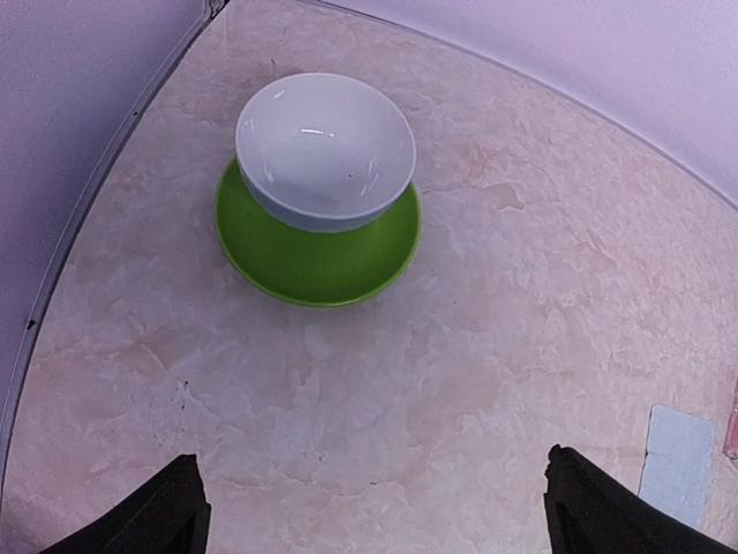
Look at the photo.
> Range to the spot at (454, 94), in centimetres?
Around 38.8 cm
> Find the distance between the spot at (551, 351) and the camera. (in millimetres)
Around 313 mm
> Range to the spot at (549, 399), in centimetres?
Around 29.8 cm
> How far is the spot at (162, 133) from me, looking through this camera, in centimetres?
Around 29.7 cm
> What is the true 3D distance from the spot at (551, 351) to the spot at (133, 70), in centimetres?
Around 46.1 cm
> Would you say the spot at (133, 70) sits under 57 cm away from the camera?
Yep
